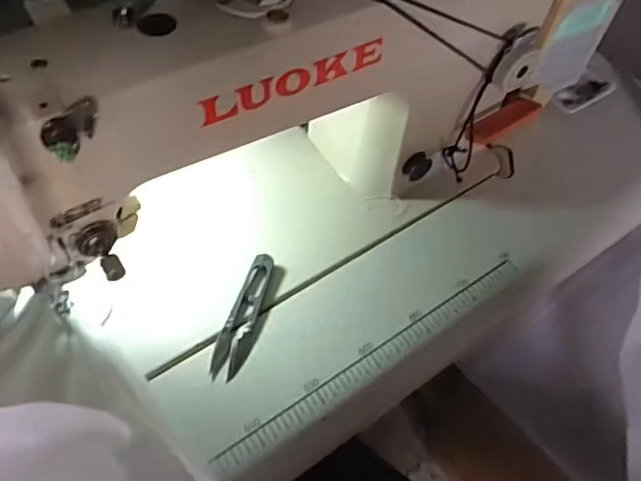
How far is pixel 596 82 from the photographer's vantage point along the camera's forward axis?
660 millimetres

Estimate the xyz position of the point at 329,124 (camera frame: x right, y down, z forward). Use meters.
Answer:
(0.009, -0.108, 0.537)

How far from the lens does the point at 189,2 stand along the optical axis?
31.7cm

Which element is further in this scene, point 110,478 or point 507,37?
point 507,37

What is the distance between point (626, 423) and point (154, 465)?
0.501 metres

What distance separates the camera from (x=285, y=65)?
12.92 inches

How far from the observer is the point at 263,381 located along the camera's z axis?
1.406 feet

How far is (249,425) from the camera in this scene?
0.414 m

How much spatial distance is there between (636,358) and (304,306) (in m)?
0.416

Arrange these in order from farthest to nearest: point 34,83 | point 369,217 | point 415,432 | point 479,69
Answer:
1. point 415,432
2. point 369,217
3. point 479,69
4. point 34,83

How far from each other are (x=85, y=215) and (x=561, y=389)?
1.927 feet

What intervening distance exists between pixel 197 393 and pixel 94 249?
144mm

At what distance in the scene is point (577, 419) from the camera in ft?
2.264

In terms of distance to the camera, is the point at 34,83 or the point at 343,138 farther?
the point at 343,138

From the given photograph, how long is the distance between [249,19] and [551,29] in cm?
26.8

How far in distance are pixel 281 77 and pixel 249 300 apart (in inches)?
7.62

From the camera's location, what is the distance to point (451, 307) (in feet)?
1.582

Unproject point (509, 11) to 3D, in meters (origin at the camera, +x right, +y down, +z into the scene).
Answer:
(0.139, -0.169, 0.422)

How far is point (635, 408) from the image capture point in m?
0.633

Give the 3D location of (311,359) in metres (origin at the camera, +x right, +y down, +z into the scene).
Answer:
(-0.007, 0.089, 0.443)

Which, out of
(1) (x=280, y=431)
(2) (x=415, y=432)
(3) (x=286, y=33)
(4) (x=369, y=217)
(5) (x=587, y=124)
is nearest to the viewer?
(3) (x=286, y=33)

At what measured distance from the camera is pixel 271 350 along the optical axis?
1.456 ft
